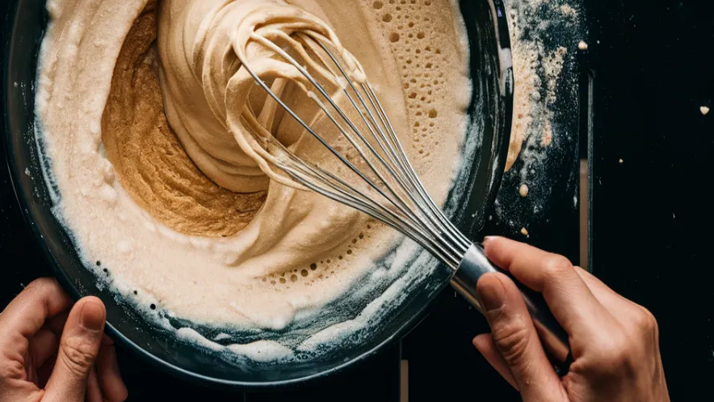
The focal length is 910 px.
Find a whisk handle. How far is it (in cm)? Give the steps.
Pixel: (531, 298)
Edge pixels: (462, 260), (571, 353)
Size in the image = √((571 − 462)² + (353 − 260)²) = 143 px
Actual size ≈ 6.0 cm
Distance = focal length × actual size / size in the image = 910 × 6.0 / 143 = 38.2 cm
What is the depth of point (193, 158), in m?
0.478
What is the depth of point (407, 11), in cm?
45.4
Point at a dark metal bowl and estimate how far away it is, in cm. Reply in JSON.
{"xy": [474, 16], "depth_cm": 43.6}
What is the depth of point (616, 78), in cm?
47.9
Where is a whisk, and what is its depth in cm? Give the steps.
Pixel: (371, 163)
Edge pixels: (251, 35), (565, 367)
Size in the image = √((565 − 251)² + (367 − 35)²) = 457 px
Actual size ≈ 21.1 cm
Distance = focal length × actual size / size in the image = 910 × 21.1 / 457 = 42.0 cm
